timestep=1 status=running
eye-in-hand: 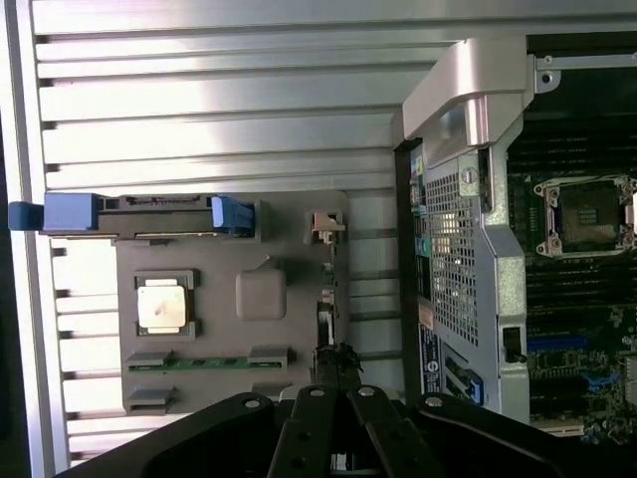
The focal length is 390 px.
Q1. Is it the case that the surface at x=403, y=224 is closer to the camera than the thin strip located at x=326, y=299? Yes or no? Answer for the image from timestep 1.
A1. No

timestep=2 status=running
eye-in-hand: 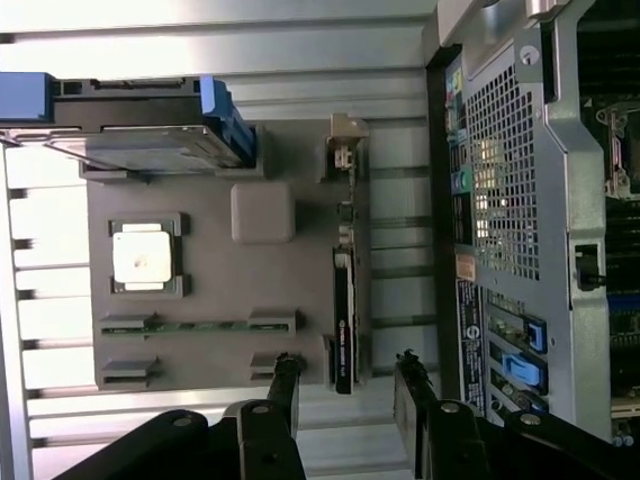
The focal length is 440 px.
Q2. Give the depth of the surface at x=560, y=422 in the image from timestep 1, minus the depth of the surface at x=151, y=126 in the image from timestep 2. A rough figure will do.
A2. 7 inches

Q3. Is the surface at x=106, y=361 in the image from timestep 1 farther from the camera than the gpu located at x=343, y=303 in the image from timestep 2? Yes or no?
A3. Yes

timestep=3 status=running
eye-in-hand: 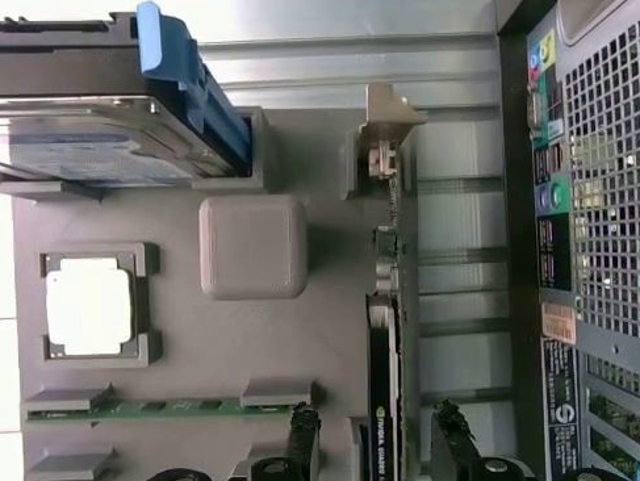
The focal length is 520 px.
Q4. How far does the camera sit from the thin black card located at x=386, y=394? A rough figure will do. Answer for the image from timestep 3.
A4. 8 inches

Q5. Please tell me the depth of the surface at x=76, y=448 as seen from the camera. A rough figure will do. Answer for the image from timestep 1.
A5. 15 inches

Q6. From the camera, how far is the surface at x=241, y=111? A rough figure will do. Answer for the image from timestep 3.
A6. 10 inches

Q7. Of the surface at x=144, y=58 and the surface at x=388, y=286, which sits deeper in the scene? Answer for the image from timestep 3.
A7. The surface at x=388, y=286

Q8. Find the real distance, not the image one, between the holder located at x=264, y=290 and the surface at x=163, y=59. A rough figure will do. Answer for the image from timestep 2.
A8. 8 inches

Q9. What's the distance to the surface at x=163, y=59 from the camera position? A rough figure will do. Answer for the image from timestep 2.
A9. 14 inches

